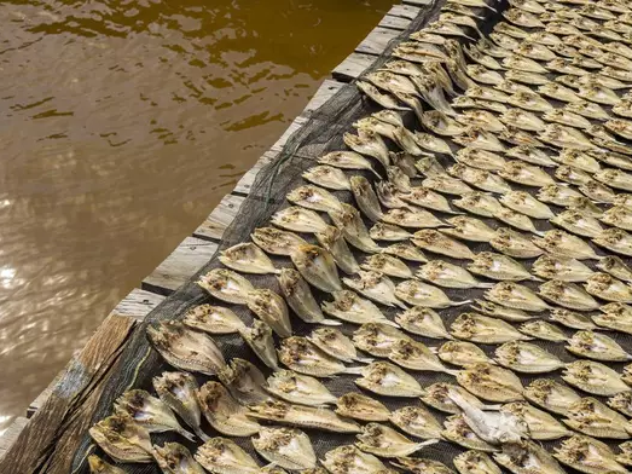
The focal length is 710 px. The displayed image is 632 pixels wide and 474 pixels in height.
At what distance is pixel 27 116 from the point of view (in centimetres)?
644

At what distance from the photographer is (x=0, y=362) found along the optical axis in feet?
15.2

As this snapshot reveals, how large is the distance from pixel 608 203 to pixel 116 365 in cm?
283

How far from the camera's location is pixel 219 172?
6.21 metres

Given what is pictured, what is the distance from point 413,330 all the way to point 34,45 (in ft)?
19.3

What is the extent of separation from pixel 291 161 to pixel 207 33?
14.3 ft

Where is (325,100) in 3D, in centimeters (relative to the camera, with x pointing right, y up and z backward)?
(7, 93, -482)

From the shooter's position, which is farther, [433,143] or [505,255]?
[433,143]

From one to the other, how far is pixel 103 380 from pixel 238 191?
5.40 feet

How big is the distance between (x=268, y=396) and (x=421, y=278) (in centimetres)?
101

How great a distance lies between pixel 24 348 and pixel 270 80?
12.5ft

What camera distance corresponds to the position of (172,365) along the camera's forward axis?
2.77 metres

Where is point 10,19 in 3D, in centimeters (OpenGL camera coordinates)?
(-334, 237, -761)

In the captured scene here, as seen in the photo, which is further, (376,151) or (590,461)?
(376,151)

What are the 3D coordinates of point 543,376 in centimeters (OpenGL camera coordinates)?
(98, -60, -307)

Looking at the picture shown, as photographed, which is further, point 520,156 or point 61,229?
point 61,229

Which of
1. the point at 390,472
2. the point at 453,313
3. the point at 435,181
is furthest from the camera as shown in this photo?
the point at 435,181

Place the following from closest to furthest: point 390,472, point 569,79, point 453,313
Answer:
1. point 390,472
2. point 453,313
3. point 569,79

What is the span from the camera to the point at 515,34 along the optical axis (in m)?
5.49

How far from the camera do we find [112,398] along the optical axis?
2.61 meters

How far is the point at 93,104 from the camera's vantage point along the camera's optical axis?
669cm

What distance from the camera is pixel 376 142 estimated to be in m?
4.07

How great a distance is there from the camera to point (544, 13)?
5784mm
